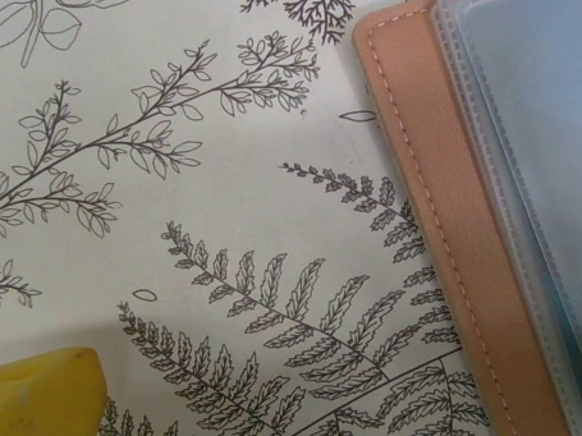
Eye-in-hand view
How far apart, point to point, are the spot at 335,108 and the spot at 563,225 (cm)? 5.4 cm
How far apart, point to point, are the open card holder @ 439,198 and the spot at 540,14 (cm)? 4.5 cm
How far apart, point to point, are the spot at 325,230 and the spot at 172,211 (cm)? 3.3 cm
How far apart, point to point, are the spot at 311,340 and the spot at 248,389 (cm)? 1.7 cm
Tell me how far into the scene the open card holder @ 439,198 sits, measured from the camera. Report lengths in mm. 101 mm
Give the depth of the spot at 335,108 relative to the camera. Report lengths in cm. 10.5 cm
